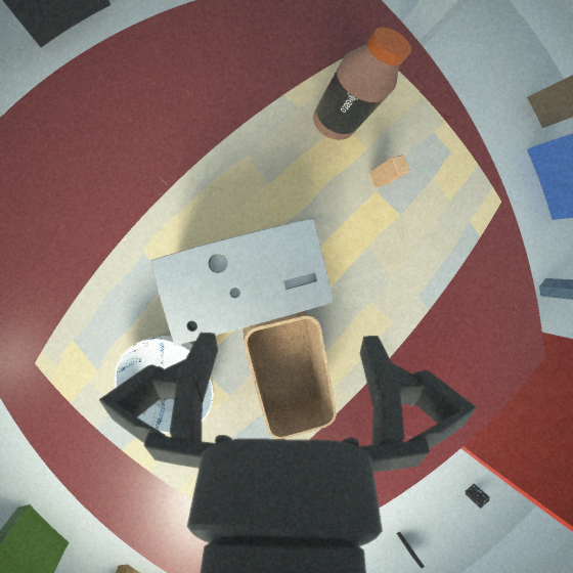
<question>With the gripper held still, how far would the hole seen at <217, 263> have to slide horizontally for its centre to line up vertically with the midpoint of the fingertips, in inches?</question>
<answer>2.1</answer>
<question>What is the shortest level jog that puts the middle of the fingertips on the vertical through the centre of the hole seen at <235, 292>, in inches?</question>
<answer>1.2</answer>
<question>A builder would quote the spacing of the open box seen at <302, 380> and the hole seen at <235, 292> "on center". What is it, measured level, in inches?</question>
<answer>3.4</answer>
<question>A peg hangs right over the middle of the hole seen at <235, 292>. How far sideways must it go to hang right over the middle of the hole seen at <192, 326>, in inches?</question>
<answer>1.5</answer>
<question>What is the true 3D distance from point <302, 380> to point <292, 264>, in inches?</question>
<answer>5.5</answer>
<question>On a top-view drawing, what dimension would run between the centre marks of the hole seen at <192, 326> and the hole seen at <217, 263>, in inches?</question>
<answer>1.9</answer>
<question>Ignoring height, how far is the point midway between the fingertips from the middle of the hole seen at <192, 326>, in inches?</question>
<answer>2.2</answer>
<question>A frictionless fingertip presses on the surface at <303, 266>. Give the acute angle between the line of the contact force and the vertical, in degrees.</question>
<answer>0</answer>
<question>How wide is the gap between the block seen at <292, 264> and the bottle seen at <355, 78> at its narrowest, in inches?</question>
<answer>4.4</answer>
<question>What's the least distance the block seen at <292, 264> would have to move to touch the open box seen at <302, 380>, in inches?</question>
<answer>0.2</answer>
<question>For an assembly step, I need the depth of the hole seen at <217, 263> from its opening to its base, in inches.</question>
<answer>0.4</answer>
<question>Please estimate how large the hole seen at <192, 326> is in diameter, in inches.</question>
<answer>0.3</answer>
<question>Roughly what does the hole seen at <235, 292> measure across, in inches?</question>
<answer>0.3</answer>
